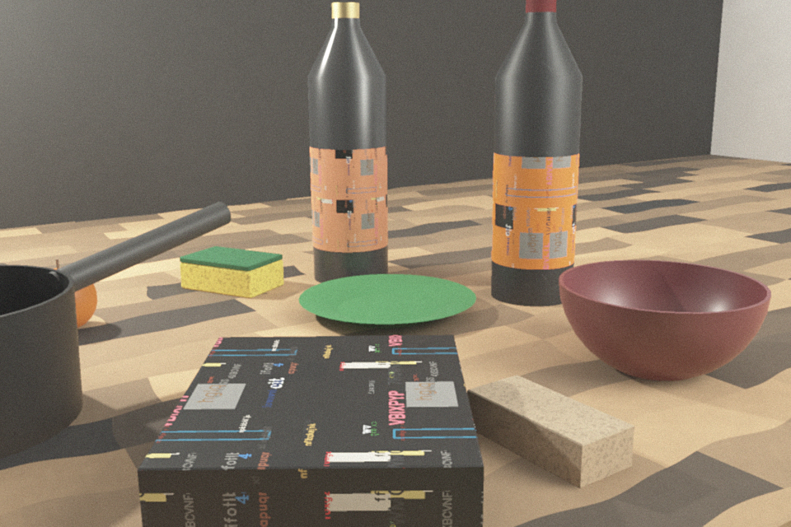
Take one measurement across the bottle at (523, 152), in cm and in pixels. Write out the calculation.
True size ≈ 8.5 cm
Opposite edges: (494, 151), (579, 154)
Apparent size = √((579 − 494)² + (154 − 151)²) = 85 px
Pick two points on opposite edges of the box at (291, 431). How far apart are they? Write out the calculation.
True size ≈ 16.8 cm
Opposite edges: (161, 431), (475, 431)
Apparent size = 475 − 161 = 314 px
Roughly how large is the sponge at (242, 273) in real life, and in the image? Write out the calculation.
True size ≈ 11.6 cm
Opposite edges: (179, 266), (282, 278)
Apparent size = √((282 − 179)² + (278 − 266)²) = 104 px
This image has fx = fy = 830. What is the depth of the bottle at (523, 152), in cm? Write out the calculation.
Depth = focal length × true size / apparent size = 830 × 8.5 / 85 = 83.0 cm
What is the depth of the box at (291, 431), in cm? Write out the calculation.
Depth = focal length × true size / apparent size = 830 × 16.8 / 314 = 44.4 cm
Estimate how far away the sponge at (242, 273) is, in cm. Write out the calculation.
Depth = focal length × true size / apparent size = 830 × 11.6 / 104 = 92.6 cm
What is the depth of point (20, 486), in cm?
50.5
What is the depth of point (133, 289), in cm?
93.8
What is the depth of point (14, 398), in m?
0.539
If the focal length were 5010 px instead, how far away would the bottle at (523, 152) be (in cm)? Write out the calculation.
Depth = focal length × true size / apparent size = 5010 × 8.5 / 85 = 501.0 cm
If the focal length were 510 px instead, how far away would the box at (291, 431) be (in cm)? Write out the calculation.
Depth = focal length × true size / apparent size = 510 × 16.8 / 314 = 27.3 cm
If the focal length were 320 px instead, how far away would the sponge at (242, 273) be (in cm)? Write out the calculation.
Depth = focal length × true size / apparent size = 320 × 11.6 / 104 = 35.7 cm
